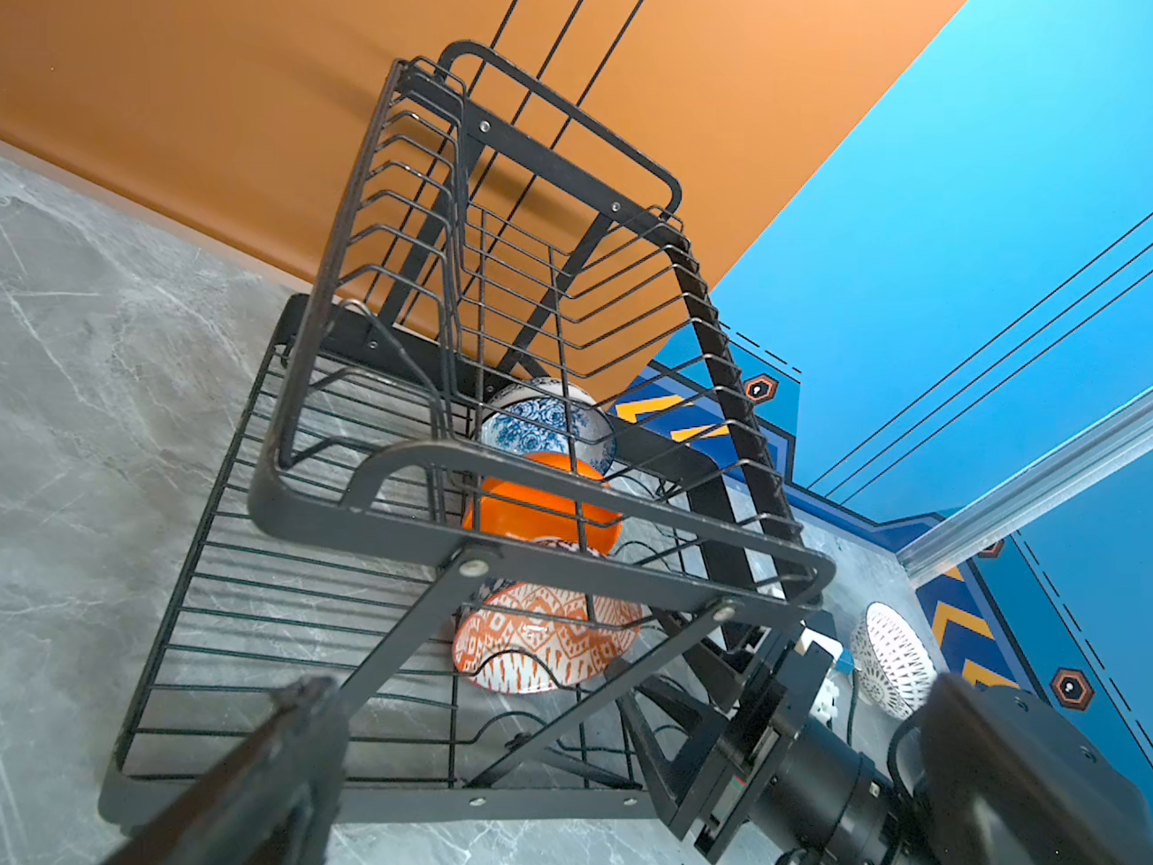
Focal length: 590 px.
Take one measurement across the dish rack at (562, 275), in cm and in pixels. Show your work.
Actual size ≈ 45.7 cm
Opposite edges: (401, 820), (668, 174)
Size in the image = sqrt((668 - 401)^2 + (820 - 174)^2) = 699 px
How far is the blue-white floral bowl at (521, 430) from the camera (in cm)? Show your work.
Actual size ≈ 9.7 cm
Opposite edges: (489, 406), (613, 435)
Size in the image = sqrt((613 - 489)^2 + (435 - 406)^2) = 127 px
Depth = focal length * actual size / size in the image = 590 * 9.7 / 127 = 45.1 cm
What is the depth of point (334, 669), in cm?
34.8
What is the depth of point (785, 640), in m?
0.305
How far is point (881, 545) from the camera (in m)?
0.939
